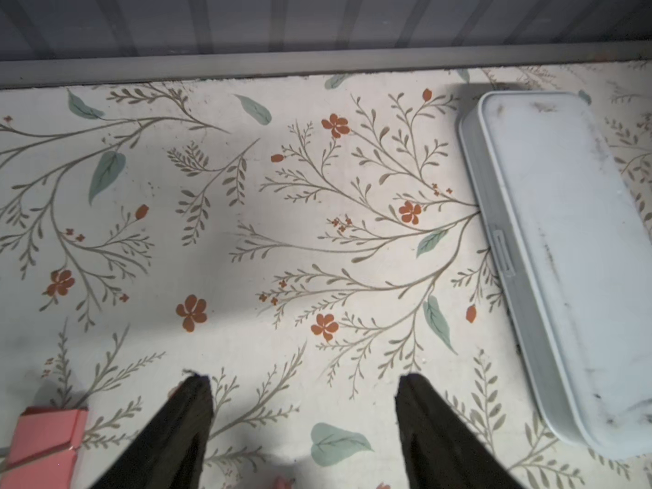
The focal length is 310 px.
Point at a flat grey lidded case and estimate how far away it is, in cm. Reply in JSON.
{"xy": [575, 264], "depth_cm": 17.5}
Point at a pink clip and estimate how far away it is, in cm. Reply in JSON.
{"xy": [45, 441], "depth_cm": 13.3}
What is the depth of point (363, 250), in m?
0.19
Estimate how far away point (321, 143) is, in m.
0.21
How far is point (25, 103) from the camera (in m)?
0.19
